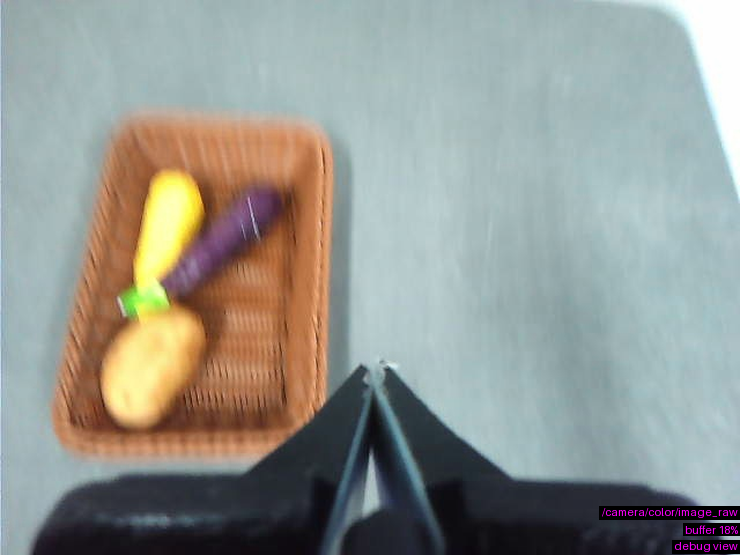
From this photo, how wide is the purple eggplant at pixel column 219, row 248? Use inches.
The real width of the purple eggplant at pixel column 219, row 248 is roughly 1.2 inches.
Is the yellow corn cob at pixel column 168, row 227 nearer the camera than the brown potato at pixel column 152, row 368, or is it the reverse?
Measured from the camera, the closer of the yellow corn cob at pixel column 168, row 227 and the brown potato at pixel column 152, row 368 is the brown potato.
